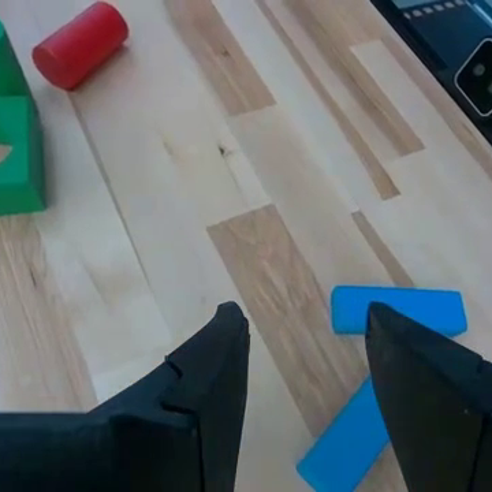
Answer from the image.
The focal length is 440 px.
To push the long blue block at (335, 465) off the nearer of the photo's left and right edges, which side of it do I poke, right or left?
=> Left.
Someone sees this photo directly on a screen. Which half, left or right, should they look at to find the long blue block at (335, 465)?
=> Right.
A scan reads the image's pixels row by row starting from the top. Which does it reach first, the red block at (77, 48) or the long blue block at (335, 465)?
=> The red block.
